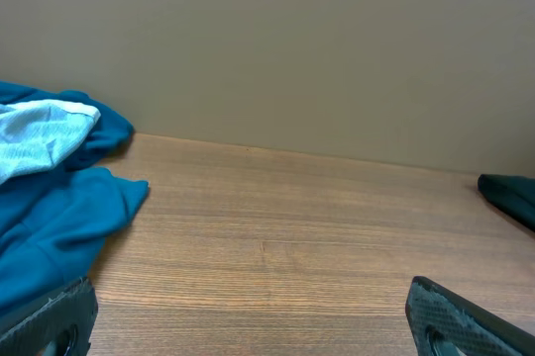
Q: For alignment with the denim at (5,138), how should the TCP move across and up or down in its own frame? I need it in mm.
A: left: 302, down: 54
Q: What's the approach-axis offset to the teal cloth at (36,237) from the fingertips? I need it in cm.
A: 16.0
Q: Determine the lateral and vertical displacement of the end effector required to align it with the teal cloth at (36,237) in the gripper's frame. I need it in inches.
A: left: 7.6, down: 3.9
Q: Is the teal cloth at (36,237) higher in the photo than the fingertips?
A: yes
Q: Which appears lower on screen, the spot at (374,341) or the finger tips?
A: the spot at (374,341)
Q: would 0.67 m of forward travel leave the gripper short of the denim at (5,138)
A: no
